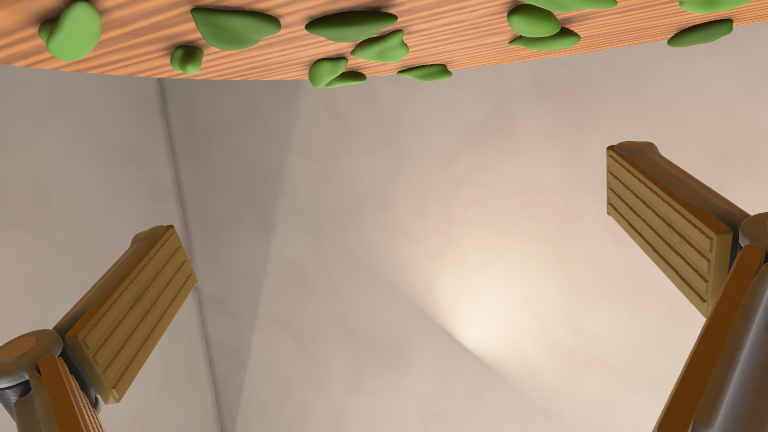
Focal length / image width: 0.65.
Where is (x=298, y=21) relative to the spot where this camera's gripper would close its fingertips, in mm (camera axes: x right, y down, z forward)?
(-117, -265, 514)

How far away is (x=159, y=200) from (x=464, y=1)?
2345 mm

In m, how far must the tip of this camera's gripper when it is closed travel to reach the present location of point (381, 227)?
2.015

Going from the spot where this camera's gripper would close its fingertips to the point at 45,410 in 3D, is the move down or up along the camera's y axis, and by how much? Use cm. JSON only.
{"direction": "down", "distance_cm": 3.8}

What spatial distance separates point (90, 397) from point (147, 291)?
33 mm

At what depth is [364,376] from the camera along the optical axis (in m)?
2.374

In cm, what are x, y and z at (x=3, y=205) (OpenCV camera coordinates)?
(-151.7, -4.2, 201.6)

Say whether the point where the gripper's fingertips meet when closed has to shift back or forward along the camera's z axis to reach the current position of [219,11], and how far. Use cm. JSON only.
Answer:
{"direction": "forward", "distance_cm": 40.6}

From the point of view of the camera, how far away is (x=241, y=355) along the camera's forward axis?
9.002 ft

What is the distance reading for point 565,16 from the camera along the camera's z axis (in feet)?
2.843

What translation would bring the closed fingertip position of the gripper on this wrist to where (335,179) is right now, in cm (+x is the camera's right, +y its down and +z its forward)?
(-21.8, -16.3, 208.3)

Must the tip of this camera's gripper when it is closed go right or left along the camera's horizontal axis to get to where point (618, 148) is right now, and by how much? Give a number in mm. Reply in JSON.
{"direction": "right", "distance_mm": 70}

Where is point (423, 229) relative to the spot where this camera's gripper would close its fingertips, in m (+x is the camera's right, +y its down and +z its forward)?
(0.162, 0.055, 1.921)

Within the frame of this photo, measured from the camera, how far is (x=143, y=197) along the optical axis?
2.561 metres

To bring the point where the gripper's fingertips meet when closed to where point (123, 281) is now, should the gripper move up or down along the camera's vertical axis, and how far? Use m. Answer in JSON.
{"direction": "down", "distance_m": 0.018}

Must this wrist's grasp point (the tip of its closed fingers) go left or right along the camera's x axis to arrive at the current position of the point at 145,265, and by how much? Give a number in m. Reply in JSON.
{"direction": "left", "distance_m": 0.074}

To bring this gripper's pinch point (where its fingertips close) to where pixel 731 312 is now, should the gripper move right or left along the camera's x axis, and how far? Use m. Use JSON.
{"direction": "right", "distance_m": 0.058}

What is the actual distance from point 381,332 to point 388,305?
140 mm

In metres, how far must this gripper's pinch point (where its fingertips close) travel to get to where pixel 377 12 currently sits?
0.553

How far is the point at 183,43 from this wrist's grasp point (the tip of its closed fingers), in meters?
0.673
